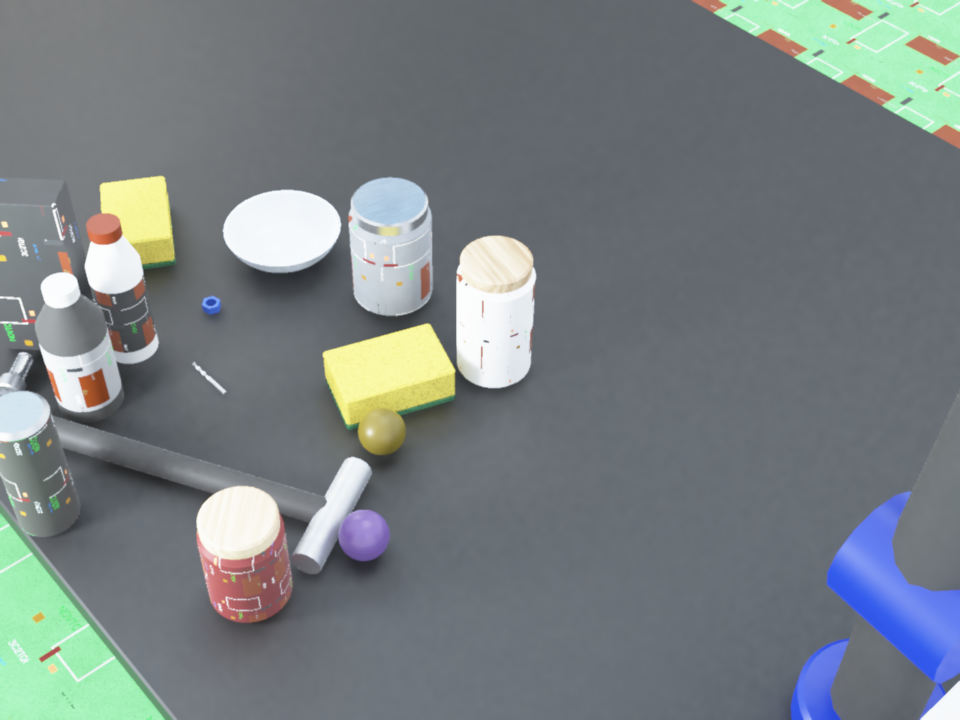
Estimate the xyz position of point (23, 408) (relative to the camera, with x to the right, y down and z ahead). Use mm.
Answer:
(-365, 39, 1090)

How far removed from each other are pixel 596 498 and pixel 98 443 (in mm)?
445

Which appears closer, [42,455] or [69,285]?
[42,455]

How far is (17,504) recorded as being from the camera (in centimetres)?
113.5

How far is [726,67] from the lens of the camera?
1674 mm

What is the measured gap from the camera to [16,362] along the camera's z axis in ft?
4.210

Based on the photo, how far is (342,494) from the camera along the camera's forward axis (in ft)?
3.842

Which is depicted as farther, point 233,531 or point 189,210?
point 189,210

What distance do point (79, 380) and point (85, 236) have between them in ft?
0.895

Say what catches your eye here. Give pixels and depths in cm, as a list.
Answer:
- bottle (120, 290): 124.4 cm

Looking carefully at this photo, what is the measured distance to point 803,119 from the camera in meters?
1.602

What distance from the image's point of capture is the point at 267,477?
121.6cm

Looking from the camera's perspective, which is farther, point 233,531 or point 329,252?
point 329,252

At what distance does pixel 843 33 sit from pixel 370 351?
193.2 centimetres

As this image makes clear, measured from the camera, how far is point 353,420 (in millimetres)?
1248

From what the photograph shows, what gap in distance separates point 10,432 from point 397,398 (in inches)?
13.56

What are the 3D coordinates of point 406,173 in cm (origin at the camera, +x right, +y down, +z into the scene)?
(-8.2, -20.8, 152.1)

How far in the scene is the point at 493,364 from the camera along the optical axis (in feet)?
4.151
